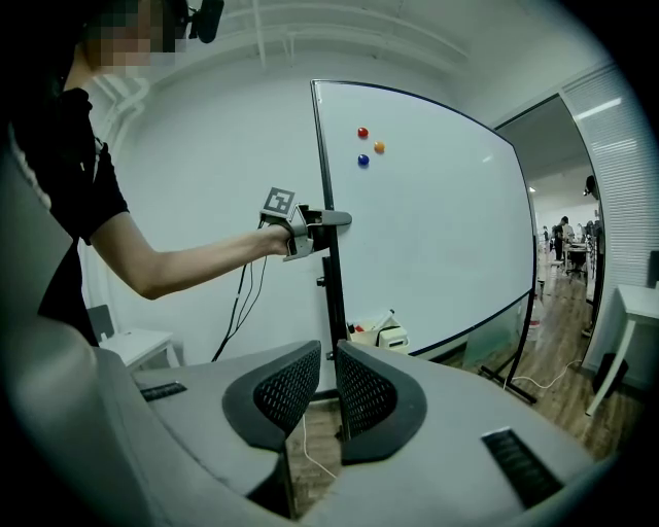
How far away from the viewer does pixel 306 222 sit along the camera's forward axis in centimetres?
32.2

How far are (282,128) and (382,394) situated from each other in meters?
1.38

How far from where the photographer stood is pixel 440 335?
1.300 feet

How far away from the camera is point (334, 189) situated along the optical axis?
0.33m

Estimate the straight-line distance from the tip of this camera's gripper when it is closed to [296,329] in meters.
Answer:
0.95

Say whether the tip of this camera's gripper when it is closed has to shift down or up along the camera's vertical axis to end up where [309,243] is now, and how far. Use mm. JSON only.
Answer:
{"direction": "up", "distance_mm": 91}

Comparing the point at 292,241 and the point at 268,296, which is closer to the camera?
the point at 292,241

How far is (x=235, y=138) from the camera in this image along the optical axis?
842 mm

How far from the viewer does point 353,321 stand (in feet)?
1.16

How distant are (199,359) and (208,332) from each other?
270mm

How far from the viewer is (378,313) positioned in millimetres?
362

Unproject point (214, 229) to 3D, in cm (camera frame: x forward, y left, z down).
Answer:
(85.6, 74.3, -20.9)

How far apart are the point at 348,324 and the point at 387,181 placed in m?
0.36

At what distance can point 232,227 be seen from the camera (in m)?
0.88

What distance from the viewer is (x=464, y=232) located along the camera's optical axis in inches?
15.39

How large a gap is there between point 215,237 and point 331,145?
91.8cm

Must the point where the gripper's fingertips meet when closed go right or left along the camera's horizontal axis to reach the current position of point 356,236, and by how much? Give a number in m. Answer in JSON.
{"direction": "right", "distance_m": 0.067}

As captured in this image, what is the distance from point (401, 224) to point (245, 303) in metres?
0.96

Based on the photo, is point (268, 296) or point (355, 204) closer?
point (355, 204)

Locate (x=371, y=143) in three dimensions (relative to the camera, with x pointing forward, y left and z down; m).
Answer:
(0.334, -0.104, -0.301)

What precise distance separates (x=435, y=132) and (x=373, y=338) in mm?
652

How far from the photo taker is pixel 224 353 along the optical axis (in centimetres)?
87.0

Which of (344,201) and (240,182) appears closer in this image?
(344,201)

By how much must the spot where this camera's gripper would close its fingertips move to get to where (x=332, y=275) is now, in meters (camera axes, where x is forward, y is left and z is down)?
(0.236, -0.011, -0.022)

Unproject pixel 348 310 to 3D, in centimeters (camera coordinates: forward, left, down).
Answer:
(35.0, -4.3, 11.4)
